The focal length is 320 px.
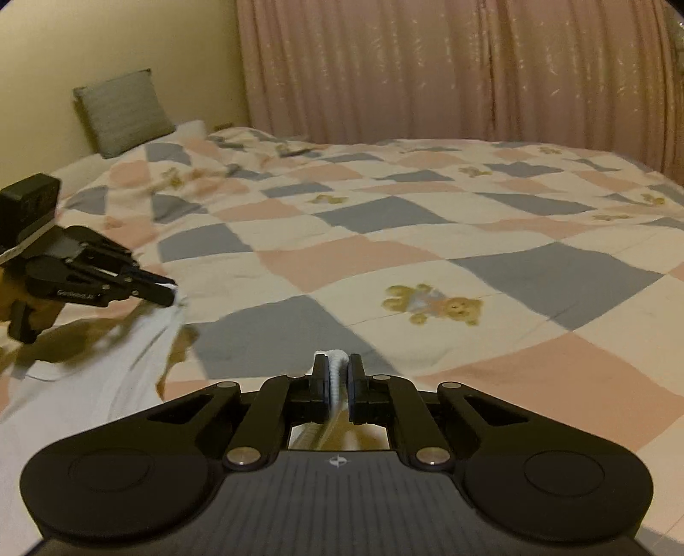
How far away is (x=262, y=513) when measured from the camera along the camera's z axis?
41 mm

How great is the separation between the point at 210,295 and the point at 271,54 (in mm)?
1853

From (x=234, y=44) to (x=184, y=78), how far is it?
51.0cm

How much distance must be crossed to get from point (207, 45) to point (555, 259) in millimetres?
2051

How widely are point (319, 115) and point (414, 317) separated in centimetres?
176.6

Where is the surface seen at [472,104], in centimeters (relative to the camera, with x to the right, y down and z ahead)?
(64.9, -91.5, 127.7)

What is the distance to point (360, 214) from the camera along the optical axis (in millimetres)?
464

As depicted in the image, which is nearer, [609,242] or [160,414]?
[160,414]

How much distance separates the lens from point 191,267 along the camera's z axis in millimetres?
389

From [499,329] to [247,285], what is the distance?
25.9cm

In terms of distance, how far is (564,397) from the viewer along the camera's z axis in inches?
6.21

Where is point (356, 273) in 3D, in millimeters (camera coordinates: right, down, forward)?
(16, -16, 315)

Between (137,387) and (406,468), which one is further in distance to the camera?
(137,387)

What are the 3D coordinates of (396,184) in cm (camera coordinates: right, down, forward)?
(10.8, -20.3, 58.2)

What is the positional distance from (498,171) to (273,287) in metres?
0.607

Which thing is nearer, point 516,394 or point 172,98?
point 516,394

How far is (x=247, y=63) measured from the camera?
155.2 cm

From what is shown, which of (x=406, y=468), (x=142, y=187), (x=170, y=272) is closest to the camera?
(x=406, y=468)

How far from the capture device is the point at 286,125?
5.780 ft

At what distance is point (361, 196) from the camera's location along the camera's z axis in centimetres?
54.8

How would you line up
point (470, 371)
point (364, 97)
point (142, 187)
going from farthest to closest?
point (364, 97)
point (142, 187)
point (470, 371)

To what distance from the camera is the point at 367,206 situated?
49.2 cm

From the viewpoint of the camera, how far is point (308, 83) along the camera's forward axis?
5.122ft
